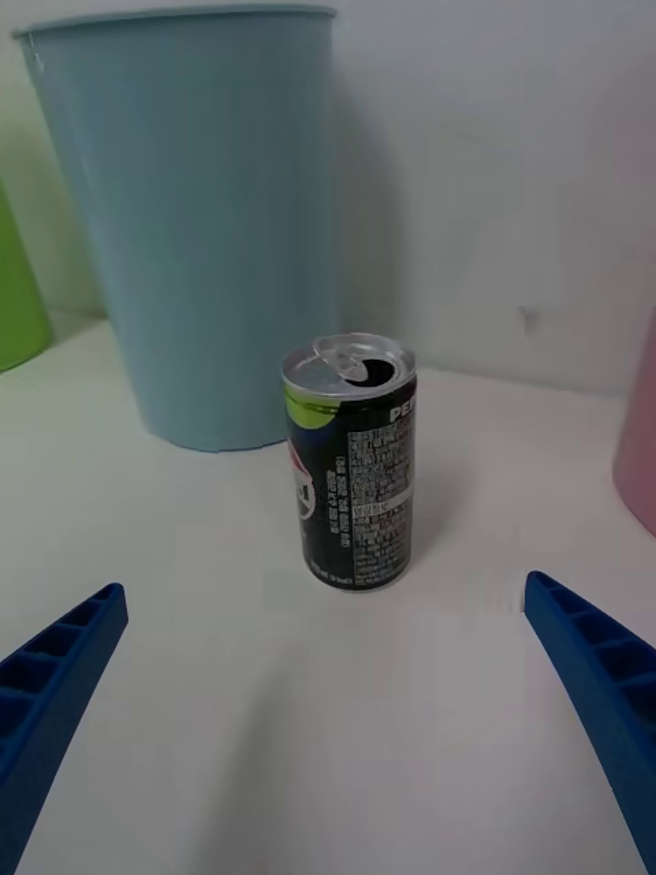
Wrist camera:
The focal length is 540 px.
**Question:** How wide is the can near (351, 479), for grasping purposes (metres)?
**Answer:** I'd put it at 0.049 metres.

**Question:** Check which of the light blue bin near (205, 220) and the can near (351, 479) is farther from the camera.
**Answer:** the light blue bin

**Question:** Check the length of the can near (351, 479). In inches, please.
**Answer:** It's about 4.4 inches long.

